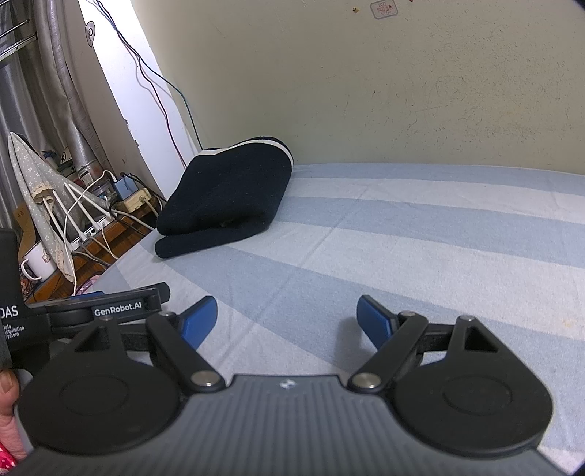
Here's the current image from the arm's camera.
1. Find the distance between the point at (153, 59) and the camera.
48.3 centimetres, roughly.
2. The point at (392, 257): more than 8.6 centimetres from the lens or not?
yes
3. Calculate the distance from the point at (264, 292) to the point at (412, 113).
About 27.5 centimetres.
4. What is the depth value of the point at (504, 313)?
It's roughly 11.2 centimetres from the lens.
